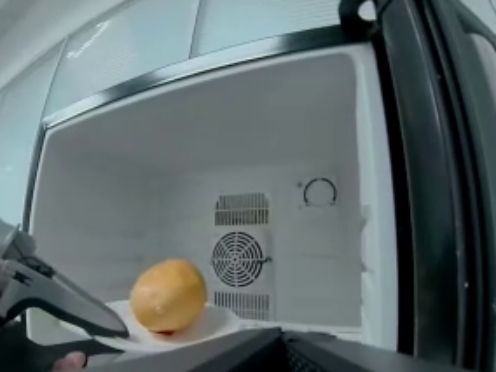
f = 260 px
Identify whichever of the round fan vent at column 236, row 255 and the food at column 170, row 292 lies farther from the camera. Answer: The round fan vent.
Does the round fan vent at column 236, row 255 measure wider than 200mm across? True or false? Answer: False
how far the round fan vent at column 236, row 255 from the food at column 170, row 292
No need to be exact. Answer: The distance is about 0.17m.
